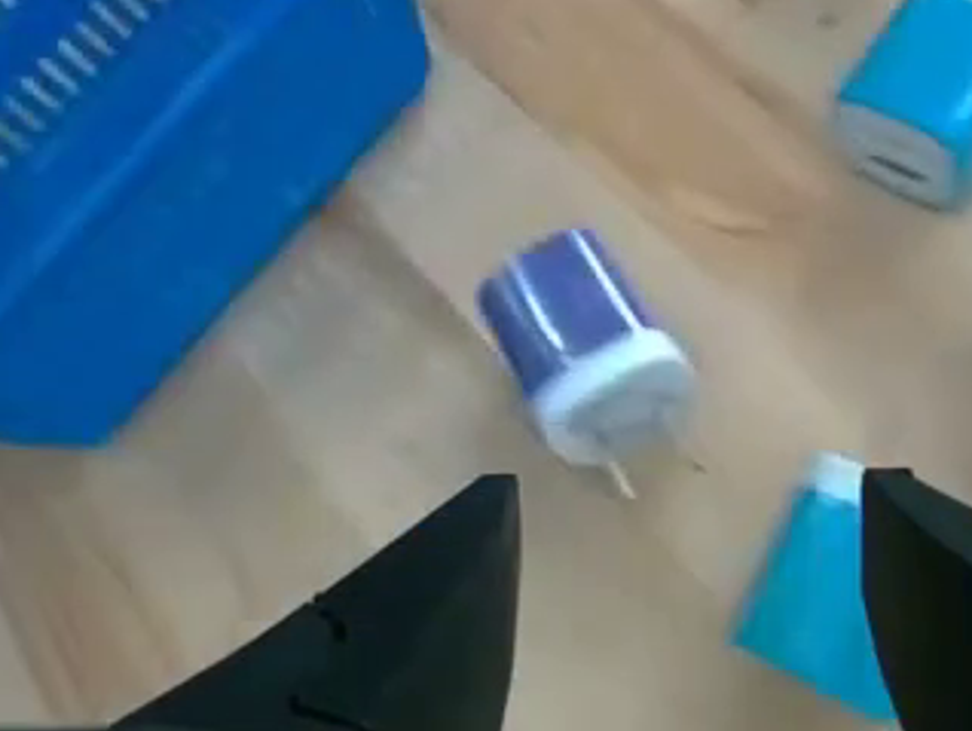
From the teal block at (942, 74), is the purple-and-white plug block at (582, 350) down or up in the frame? Answer: Down
Relative to the purple-and-white plug block at (582, 350), is the teal block at (942, 74) on the left or the right in the image? Answer: Right
Can you confirm whether the purple-and-white plug block at (582, 350) is wider than 0.06 m? Answer: No
